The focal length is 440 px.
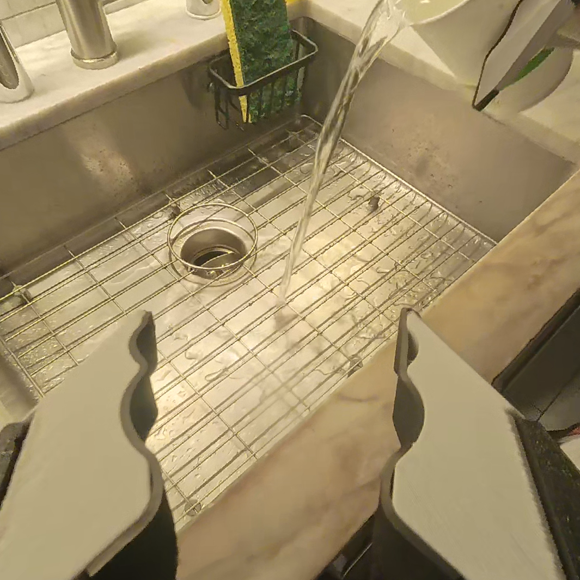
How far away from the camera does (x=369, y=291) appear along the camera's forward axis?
1.894 ft

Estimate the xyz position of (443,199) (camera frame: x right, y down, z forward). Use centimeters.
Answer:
(21.7, -11.8, 65.4)

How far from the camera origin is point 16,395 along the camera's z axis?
446mm

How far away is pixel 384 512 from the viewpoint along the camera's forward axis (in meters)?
0.074

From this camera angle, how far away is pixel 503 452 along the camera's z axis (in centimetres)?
7.9

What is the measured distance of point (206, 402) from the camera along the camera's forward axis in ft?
1.548

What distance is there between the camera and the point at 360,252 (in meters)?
0.618

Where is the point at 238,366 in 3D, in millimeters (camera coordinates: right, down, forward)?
(-60, 95, 502)

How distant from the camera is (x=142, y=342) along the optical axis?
12.0 centimetres

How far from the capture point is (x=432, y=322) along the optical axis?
0.342 meters

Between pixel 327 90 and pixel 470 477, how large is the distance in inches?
28.30

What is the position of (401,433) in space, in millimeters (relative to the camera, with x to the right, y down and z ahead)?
(31, 41, 117)

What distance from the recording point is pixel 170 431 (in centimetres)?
44.8
